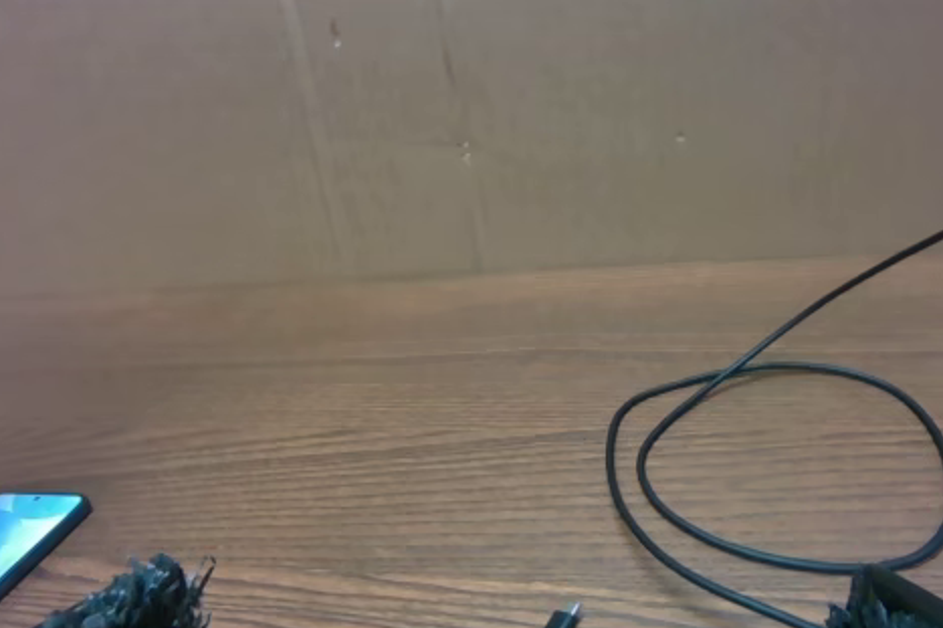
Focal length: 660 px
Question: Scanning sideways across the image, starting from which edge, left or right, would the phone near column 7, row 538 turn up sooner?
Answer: Left

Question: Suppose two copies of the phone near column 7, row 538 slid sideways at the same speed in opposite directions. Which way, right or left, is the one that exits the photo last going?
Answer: Right

